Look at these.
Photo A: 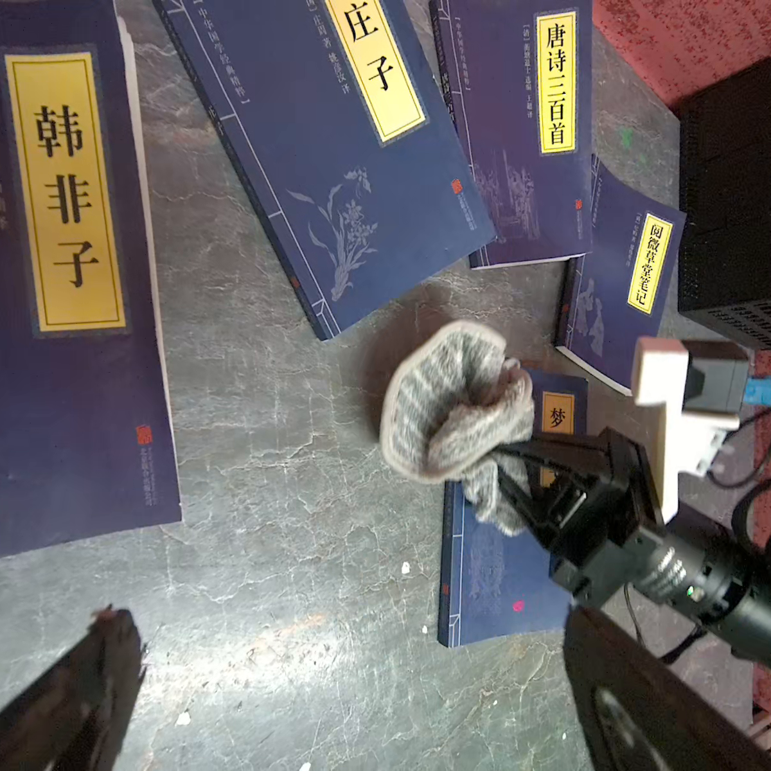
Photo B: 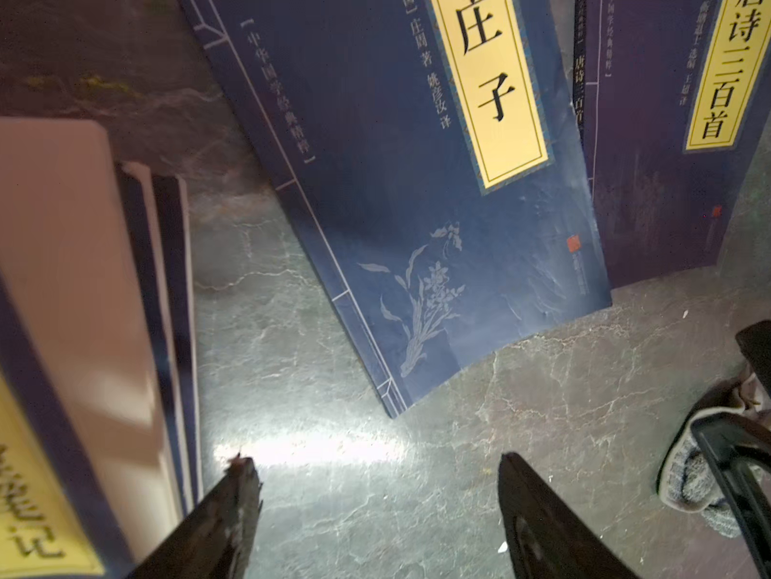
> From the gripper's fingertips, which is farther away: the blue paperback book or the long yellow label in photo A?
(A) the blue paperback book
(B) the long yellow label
A
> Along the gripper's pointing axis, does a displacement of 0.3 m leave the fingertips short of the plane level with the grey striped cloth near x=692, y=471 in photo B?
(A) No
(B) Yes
A
